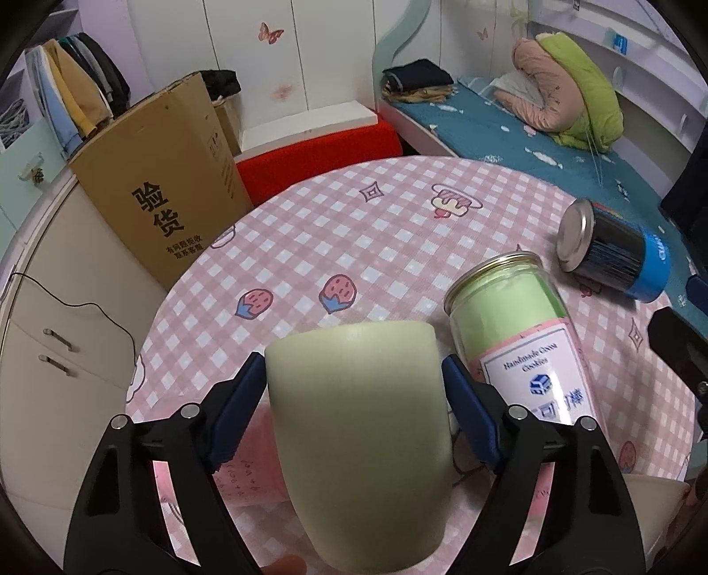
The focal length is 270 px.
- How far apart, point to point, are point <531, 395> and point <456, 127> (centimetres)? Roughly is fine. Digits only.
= 113
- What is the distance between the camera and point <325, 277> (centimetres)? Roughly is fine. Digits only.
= 21
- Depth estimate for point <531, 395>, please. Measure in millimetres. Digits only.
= 88
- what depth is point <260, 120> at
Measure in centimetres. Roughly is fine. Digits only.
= 118
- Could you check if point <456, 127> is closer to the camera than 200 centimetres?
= yes
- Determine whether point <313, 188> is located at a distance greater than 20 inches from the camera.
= no
